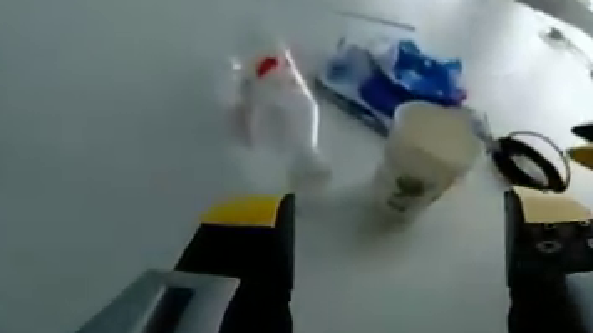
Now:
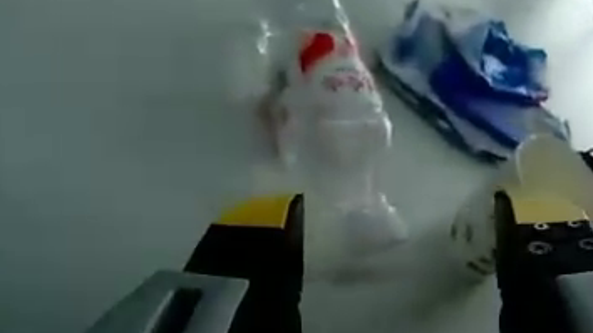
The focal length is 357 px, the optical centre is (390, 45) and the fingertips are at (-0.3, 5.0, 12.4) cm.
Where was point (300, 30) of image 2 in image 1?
[256, 58]
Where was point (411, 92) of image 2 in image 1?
[342, 99]
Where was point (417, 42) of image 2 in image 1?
[348, 65]
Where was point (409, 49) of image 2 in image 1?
[341, 70]
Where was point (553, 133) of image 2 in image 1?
[472, 121]
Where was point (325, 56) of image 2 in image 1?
[271, 71]
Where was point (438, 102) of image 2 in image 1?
[364, 104]
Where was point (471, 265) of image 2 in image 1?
[390, 203]
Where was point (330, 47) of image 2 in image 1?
[275, 66]
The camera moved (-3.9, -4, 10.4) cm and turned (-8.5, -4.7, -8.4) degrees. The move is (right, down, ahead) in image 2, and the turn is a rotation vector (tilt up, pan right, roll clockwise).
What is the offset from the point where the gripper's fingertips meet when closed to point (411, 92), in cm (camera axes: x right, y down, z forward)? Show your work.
Same point in image 1: (342, 99)
Lens distortion: small
Corrected for the turn = (342, 99) rotated by (8.5, 4.7, 8.4) degrees = (368, 40)
Parallax in y = 40 - 92 = -52 px
Pixels from centre = 40 - 45 = -5 px
Depth = (focal length * move down - pixels from centre * move ahead) / parallax = (357 * (-4) - (-5) * 10.4) / (-52) = (-1428 - (-52)) / (-52) = -1376 / (-52) = 26.5 cm
Right of the camera = (x - centre x) * depth / focal length = (411 - 390) * 26.5 / 357 = 1.6 cm
Down from the camera = (y - centre y) * depth / focal length = (92 - 45) * 26.5 / 357 = 3.5 cm
Offset = (right, down, depth) - fingertips = (1.6, 3.5, 26.5) - (-0.3, 5.0, 12.4) = (1.9, -1.5, 14.1) cm
Between the fingers? no
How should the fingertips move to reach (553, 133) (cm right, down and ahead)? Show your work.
Same point in image 1: (472, 121)
Lens distortion: too large to triangulate
Depth: about 32.4 cm
Right of the camera: about 16.3 cm
Down from the camera: about 8.8 cm
Offset = (right, down, depth) - fingertips = (16.3, 8.8, 32.4) - (-0.3, 5.0, 12.4) = (16.6, 3.8, 20.0) cm
Between the fingers? no
